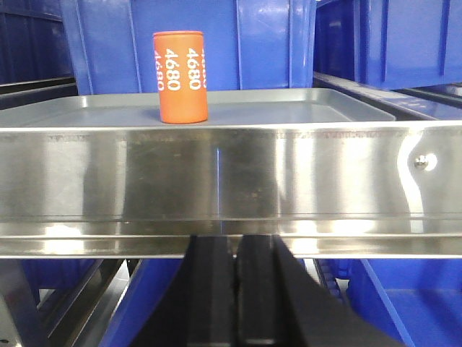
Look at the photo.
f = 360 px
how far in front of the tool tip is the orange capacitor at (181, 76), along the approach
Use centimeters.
22.9 cm

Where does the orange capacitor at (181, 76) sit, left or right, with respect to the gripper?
left

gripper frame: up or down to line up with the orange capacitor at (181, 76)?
up

